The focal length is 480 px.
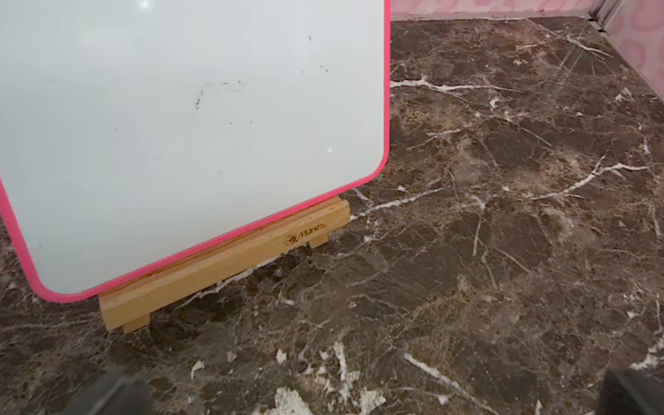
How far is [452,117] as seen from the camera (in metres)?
0.565

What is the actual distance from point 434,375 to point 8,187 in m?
0.323

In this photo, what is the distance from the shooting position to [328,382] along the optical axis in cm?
39.2

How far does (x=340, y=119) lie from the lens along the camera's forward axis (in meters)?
0.382

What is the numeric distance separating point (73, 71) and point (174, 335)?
20.1cm

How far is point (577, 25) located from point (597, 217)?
38.5 cm

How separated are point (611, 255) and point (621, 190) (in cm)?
9.8

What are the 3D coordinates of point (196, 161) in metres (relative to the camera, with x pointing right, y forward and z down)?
(-0.092, 0.338, -0.033)

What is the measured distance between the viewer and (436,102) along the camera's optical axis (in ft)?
1.884

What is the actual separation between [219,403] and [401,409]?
135mm

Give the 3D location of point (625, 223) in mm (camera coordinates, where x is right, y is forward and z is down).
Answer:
(335, 522, 16)

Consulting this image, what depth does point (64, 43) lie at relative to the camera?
0.874 ft

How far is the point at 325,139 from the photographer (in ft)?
1.263

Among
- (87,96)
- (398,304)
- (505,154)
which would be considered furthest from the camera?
(505,154)

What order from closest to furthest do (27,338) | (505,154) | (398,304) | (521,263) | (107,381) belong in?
(107,381) → (27,338) → (398,304) → (521,263) → (505,154)

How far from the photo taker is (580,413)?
40.9 centimetres

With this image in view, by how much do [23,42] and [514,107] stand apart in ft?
1.734

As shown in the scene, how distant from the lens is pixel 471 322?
0.435 metres

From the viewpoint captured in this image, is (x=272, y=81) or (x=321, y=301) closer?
(x=272, y=81)

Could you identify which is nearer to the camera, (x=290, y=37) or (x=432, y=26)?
(x=290, y=37)

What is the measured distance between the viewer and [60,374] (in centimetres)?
37.0

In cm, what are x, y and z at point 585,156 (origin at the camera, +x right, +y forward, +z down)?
(31.9, 56.9, -6.0)

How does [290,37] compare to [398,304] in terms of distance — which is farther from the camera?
[398,304]
